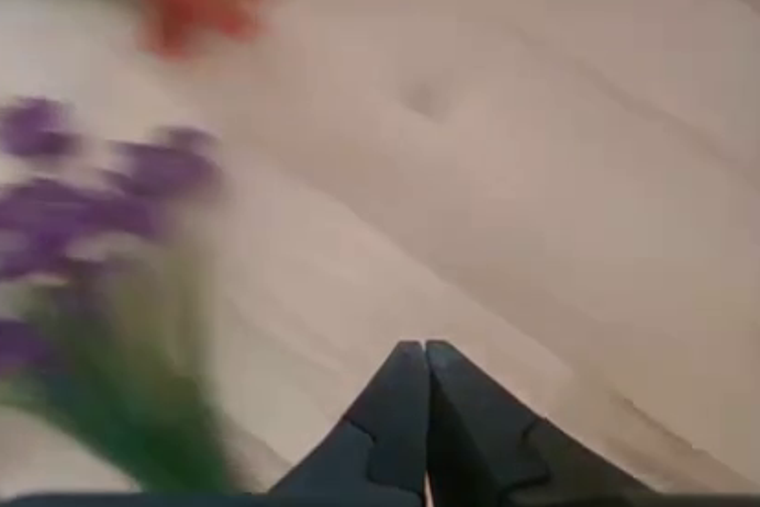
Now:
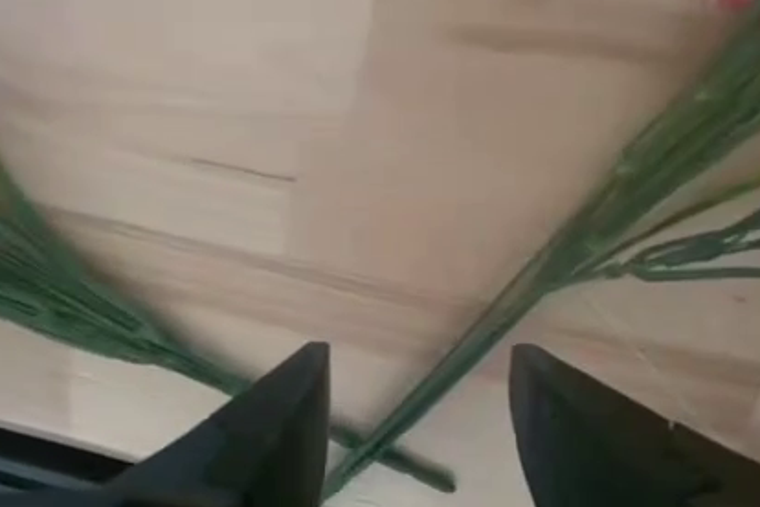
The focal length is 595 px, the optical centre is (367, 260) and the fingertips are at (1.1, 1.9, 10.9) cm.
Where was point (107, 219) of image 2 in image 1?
[253, 437]
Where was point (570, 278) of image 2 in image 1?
out of view
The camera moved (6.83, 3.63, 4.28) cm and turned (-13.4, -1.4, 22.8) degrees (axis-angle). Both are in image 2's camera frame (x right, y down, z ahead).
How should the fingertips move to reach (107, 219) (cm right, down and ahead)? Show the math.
Match in image 1: (253, 437)
Lens distortion: small
With the camera's turn undone = (253, 437) rotated by (13.4, 1.4, -22.8) degrees = (320, 322)
Parallax in x = 320 - 107 = 213 px
Pixels from centre = 320 - 367 = -47 px
Depth = (focal length * move right - pixels from centre * move ahead) / parallax = (595 * 6.83 - (-47) * 4.28) / 213 = (4063.85 - (-201.16)) / 213 = 4265.01 / 213 = 20.0 cm
Right of the camera = (x - centre x) * depth / focal length = (107 - 367) * 20.0 / 595 = -8.7 cm
Down from the camera = (y - centre y) * depth / focal length = (219 - 260) * 20.0 / 595 = -1.4 cm
From the fingertips = (right, down, depth) - fingertips = (-8.7, -1.4, 20.0) - (1.1, 1.9, 10.9) = (-9.8, -3.3, 9.1) cm
Between the fingers? no
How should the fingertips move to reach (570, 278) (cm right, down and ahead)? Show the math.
Match in image 1: out of view, so can't triangulate
Depth ~ 18.5 cm
Right of the camera = (x - centre x) * depth / focal length = (570 - 367) * 18.5 / 595 = 6.3 cm
Down from the camera = (y - centre y) * depth / focal length = (278 - 260) * 18.5 / 595 = 0.6 cm
From the fingertips = (right, down, depth) - fingertips = (6.3, 0.6, 18.5) - (1.1, 1.9, 10.9) = (5.2, -1.3, 7.6) cm
Between the fingers? no
